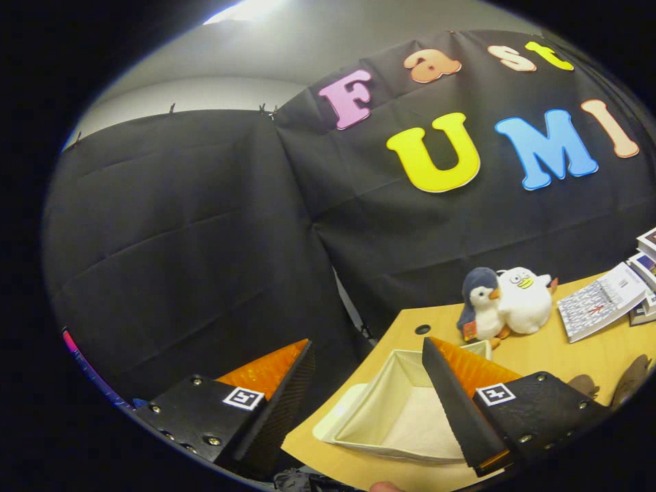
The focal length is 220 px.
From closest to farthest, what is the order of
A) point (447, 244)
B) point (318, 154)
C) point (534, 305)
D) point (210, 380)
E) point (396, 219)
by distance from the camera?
1. point (210, 380)
2. point (534, 305)
3. point (447, 244)
4. point (396, 219)
5. point (318, 154)

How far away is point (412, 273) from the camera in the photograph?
2.791 ft

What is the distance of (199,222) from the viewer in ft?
2.22

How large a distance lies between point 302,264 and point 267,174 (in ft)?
1.53

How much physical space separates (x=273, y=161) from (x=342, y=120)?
369 mm

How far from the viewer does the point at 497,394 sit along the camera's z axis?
1.90 inches

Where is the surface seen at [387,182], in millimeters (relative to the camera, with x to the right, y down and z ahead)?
(221, -288, 819)

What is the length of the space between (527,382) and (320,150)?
1.07 m

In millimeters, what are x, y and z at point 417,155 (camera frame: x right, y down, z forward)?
(318, -393, 723)

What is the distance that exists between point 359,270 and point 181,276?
73.3 centimetres

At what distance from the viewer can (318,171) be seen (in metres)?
0.97

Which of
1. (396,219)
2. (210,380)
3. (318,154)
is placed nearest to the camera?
(210,380)

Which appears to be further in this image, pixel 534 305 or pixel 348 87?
pixel 348 87

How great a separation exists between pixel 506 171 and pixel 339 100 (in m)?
0.79

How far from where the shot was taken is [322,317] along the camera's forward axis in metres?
0.88

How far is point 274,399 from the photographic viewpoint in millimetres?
73

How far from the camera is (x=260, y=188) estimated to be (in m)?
0.86

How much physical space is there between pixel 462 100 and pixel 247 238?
3.267ft

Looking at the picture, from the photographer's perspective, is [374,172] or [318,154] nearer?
[374,172]

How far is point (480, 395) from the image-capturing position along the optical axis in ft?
0.17

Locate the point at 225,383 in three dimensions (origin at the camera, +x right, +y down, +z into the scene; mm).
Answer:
(-51, 69, 75)

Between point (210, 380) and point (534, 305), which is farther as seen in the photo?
point (534, 305)

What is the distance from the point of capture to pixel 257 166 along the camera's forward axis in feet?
2.88
